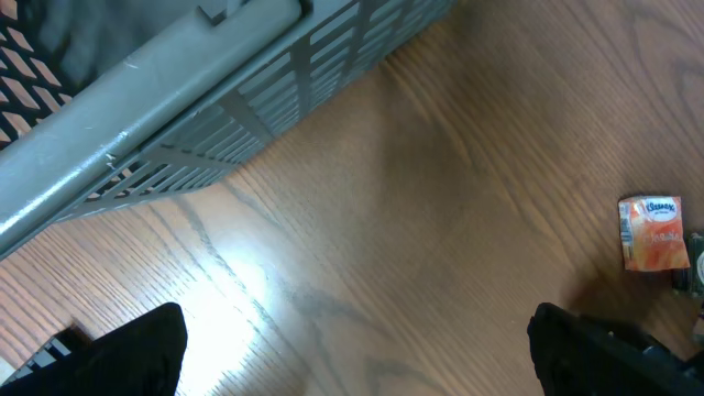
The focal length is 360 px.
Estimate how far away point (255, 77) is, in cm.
14.5
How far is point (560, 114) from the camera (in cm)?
37.9
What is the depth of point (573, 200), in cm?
37.8
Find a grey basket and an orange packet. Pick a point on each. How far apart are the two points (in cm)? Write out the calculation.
Grey basket: pixel (179, 113), depth ≈ 12.4 cm
Orange packet: pixel (653, 246), depth ≈ 35.4 cm
Difference across the image ≈ 36.9 cm
Depth difference = 35.4 − 12.4 = 23.0 cm
Total distance = √(difference across the image² + depth difference²) = √(36.9² + 23.0²) = 43.5 cm
